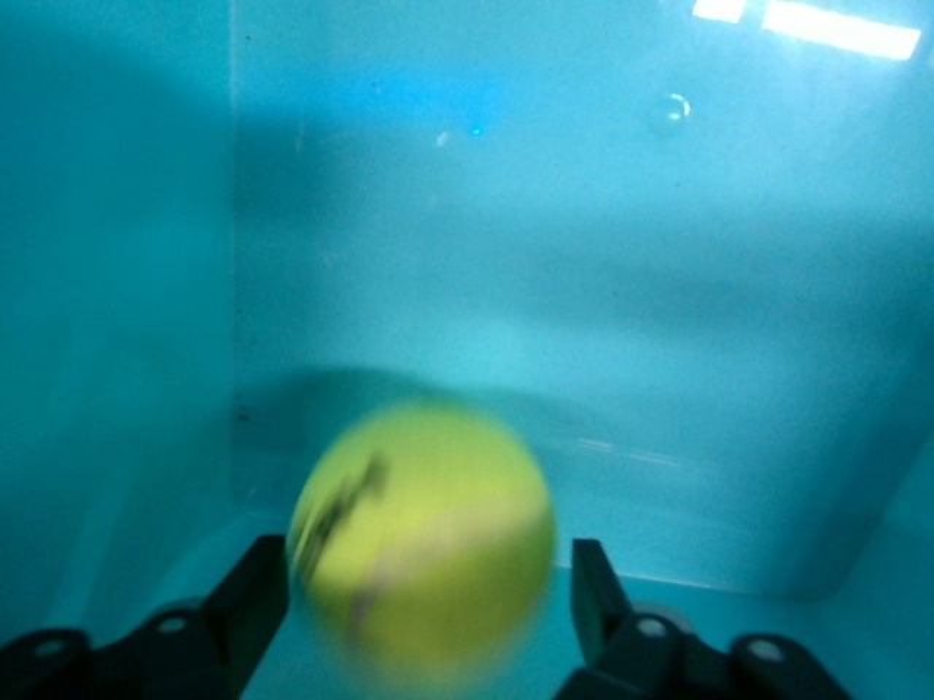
how wide would u say the tennis ball is Roughly 2.7 inches
Distance of the blue bin from the lens? Roughly 6.2 inches
